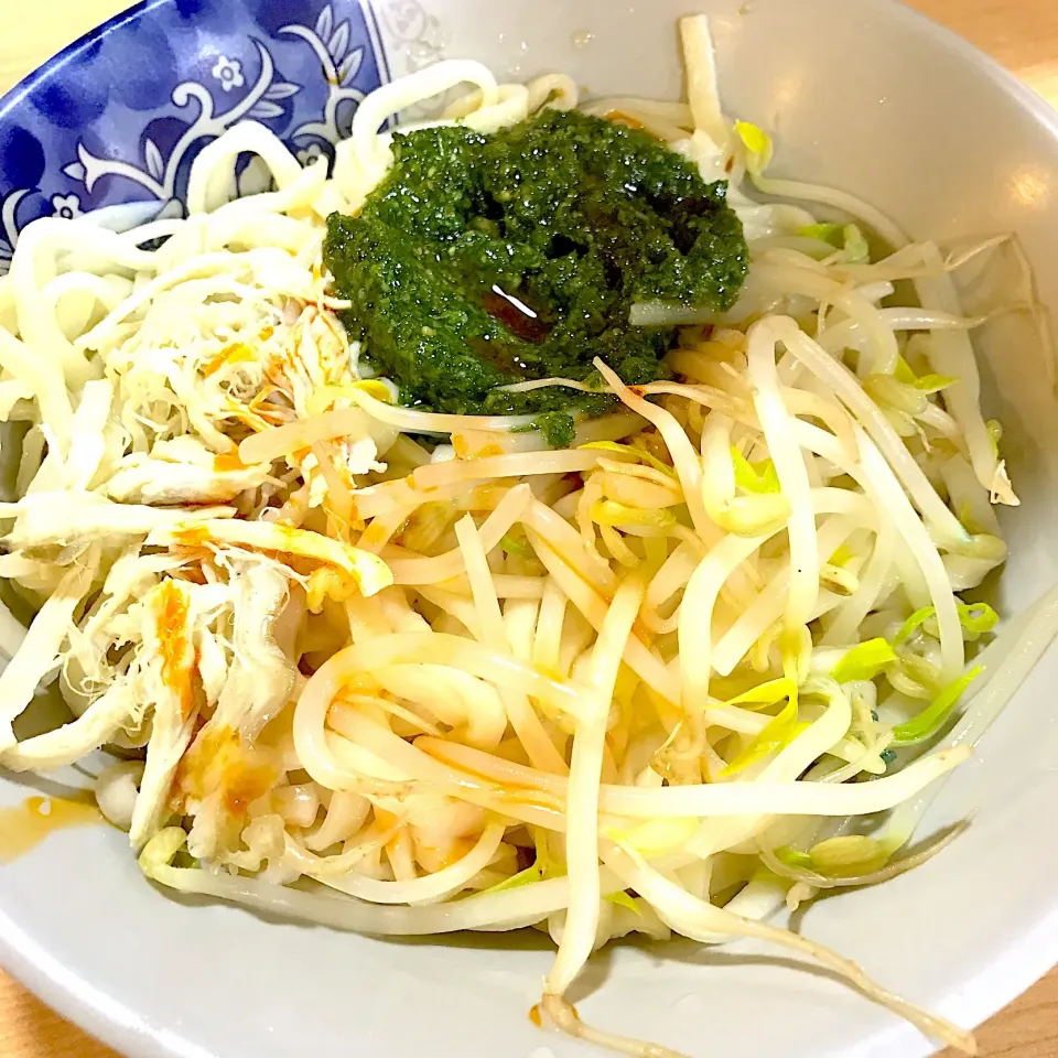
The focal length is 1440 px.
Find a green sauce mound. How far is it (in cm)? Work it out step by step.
Pixel: (529, 263)
Endpoints: (344, 297), (737, 224)
Apparent size = √((737 − 344)² + (297 − 224)²) = 400 px
Actual size ≈ 6.0 cm
Distance = focal length × actual size ÷ apparent size = 1440 × 6.0 ÷ 400 = 21.6 cm
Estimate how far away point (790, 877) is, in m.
0.188
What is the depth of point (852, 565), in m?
0.205
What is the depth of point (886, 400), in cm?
21.1
